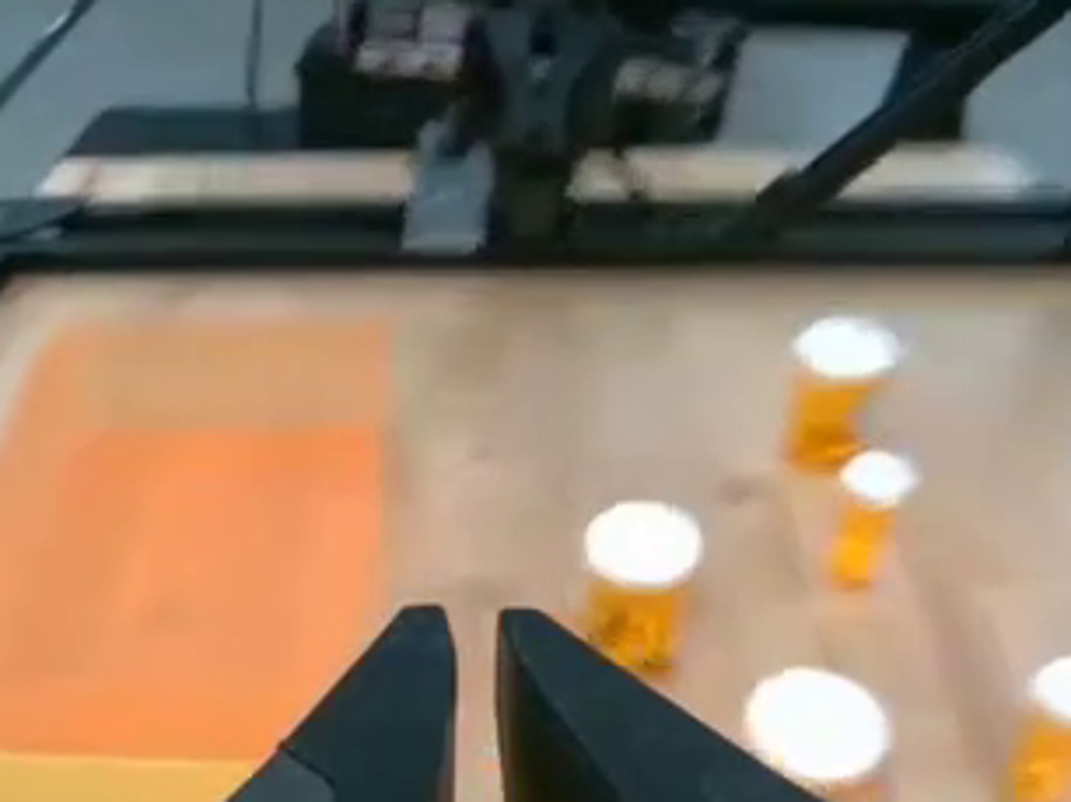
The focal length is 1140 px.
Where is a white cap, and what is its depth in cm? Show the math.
Position in the image: (638, 541)
Edges: (586, 544), (701, 544)
Size in the image = 701 - 586 = 115 px
Real size ≈ 4.6 cm
Depth = focal length · real size / size in the image = 1140 · 4.6 / 115 = 45.6 cm
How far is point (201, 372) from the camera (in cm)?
68.4
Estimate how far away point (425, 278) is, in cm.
75.2
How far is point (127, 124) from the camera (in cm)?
304.0
